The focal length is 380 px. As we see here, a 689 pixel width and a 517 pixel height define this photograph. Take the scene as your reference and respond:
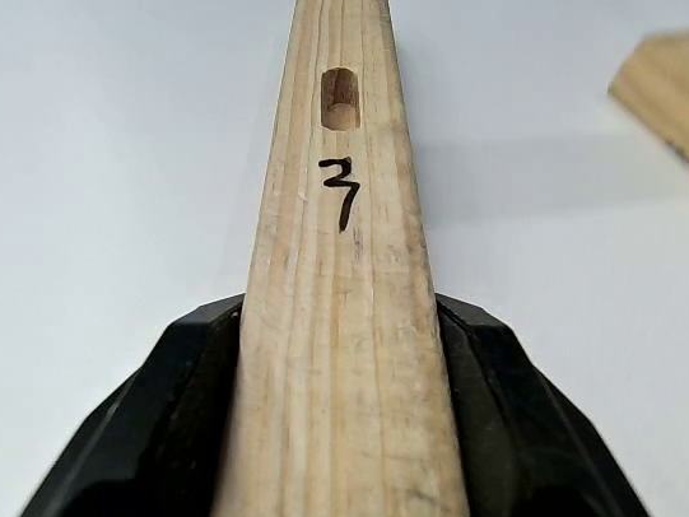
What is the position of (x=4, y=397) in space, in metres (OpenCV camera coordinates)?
(-0.088, 0.036, 0.099)

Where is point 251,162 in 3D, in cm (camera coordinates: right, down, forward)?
(-3.7, -3.8, 15.5)

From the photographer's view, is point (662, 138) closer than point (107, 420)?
No

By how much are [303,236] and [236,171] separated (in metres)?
0.073

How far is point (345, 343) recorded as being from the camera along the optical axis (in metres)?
0.075

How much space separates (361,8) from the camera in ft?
0.517

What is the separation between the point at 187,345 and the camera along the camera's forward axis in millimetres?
68

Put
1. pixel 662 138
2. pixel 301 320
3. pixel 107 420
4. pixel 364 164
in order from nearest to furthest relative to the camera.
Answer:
pixel 107 420 < pixel 301 320 < pixel 364 164 < pixel 662 138

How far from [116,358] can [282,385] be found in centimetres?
6.3

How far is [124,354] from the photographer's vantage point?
108 millimetres

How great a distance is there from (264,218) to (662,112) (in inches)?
7.40

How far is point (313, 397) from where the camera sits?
6.9 centimetres

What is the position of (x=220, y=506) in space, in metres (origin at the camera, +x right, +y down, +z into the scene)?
(-0.020, 0.041, 0.063)

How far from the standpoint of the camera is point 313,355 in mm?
74

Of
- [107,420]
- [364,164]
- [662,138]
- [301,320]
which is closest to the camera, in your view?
[107,420]

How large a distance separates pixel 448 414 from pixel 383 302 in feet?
0.080

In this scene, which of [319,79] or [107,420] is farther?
[319,79]

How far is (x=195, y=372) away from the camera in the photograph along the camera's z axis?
2.53 inches

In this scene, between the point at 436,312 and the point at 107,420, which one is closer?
the point at 107,420

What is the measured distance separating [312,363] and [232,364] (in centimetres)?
1.7

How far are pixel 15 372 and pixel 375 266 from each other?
0.100 m

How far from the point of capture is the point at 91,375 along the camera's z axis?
0.341ft

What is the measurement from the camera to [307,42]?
14.5 centimetres
